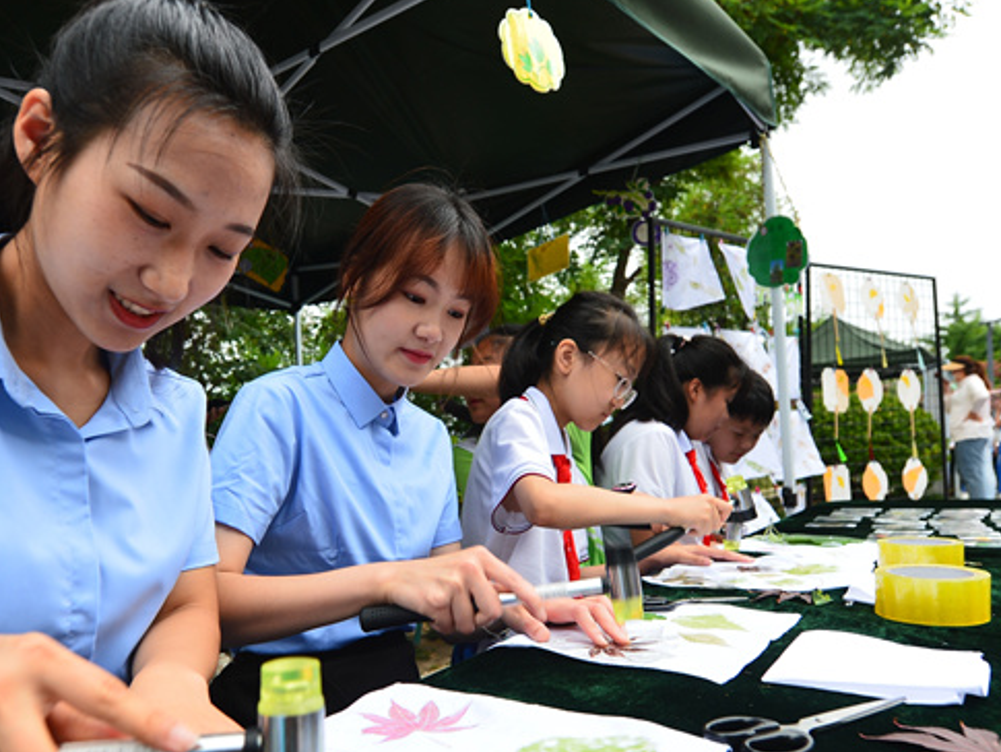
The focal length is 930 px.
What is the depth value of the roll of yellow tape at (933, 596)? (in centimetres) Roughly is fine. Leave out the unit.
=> 108
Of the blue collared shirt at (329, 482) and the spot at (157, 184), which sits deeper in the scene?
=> blue collared shirt at (329, 482)
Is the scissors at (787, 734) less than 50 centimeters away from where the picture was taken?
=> No.
